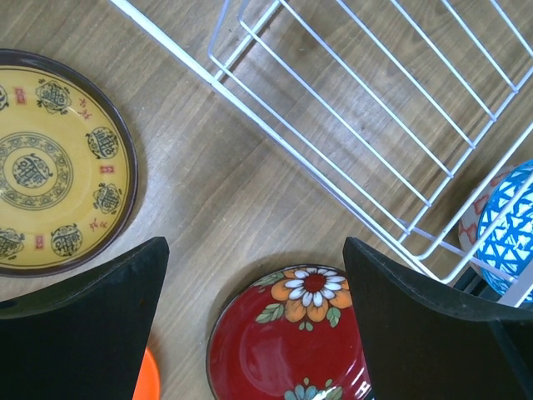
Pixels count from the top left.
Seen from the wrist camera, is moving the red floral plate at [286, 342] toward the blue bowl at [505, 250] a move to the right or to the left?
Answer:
right
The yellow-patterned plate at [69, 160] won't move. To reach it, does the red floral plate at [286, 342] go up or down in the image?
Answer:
up
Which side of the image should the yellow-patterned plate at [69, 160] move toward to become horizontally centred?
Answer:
right
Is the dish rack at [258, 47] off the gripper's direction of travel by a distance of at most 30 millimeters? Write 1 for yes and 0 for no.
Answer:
1
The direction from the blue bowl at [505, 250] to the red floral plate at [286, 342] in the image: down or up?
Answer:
down
